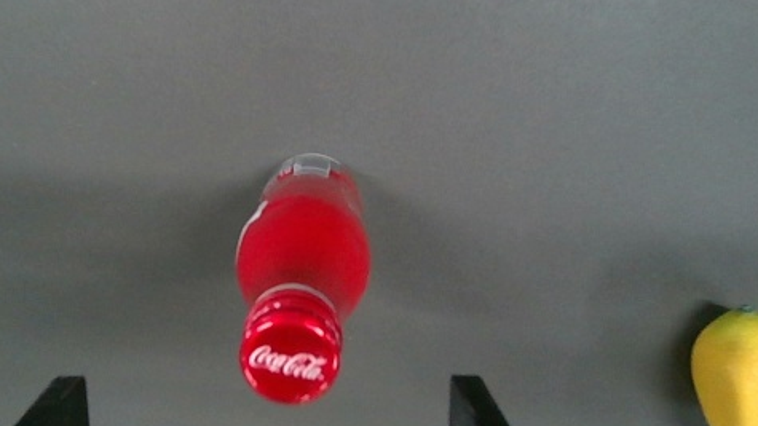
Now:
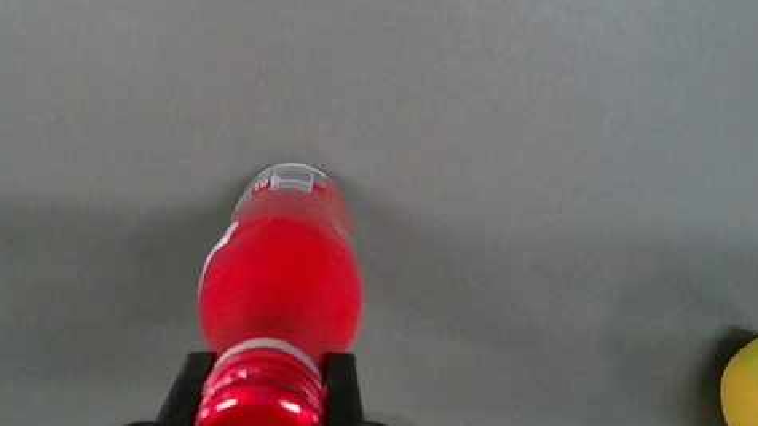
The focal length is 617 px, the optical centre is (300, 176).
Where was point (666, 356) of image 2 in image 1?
[644, 326]
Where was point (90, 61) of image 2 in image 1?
[132, 33]
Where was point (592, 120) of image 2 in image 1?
[589, 107]
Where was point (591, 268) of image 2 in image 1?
[580, 242]
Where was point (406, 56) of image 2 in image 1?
[421, 41]
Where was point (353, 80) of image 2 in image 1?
[372, 61]
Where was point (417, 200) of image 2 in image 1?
[424, 173]
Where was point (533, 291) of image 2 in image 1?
[527, 261]
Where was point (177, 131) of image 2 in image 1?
[209, 101]
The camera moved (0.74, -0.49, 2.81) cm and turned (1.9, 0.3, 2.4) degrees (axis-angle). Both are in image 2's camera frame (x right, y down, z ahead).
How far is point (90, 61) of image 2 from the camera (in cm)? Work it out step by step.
In image 1: (132, 33)
Lens distortion: small
Corrected for the turn = (132, 33) rotated by (-1.9, -0.3, -2.4) degrees = (124, 61)
Disparity in x = 124 - 90 = 34 px
Pixels from centre = 124 - 300 = -176 px
Depth = (focal length * move right - pixels from centre * move ahead) / disparity = (617 * 0.74 - (-176) * 2.81) / 34 = (456.58 - (-494.56)) / 34 = 951.14 / 34 = 28.0 cm
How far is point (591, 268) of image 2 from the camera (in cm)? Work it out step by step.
In image 1: (580, 242)
Lens distortion: small
Corrected for the turn = (580, 242) rotated by (-1.9, -0.3, -2.4) degrees = (580, 251)
Disparity in y = 251 - 268 = -17 px
Pixels from centre = 251 - 176 = 75 px
Depth = (focal length * move down - pixels from centre * move ahead) / disparity = (617 * (-0.49) - 75 * 2.81) / (-17) = (-302.33 - 210.75) / (-17) = -513.08 / (-17) = 30.2 cm
